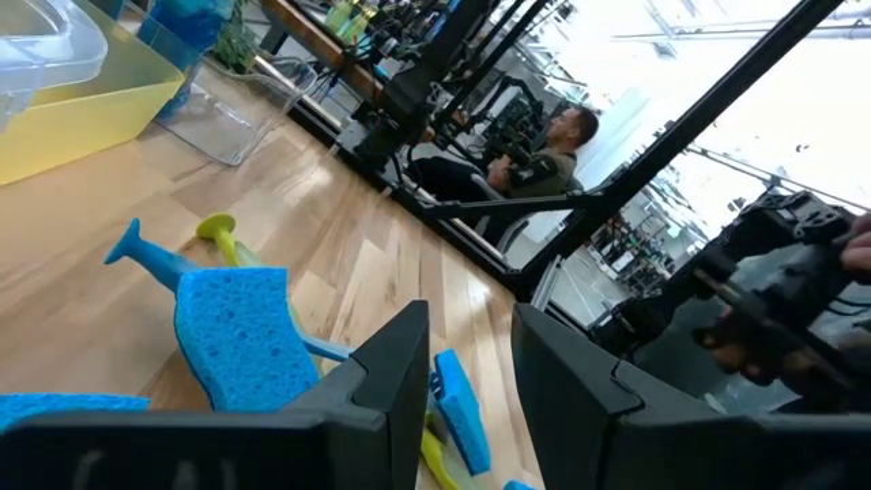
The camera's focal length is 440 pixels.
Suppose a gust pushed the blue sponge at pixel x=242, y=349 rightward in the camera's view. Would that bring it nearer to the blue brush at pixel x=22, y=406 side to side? no
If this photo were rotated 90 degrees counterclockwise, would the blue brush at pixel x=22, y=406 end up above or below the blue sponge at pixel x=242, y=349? below
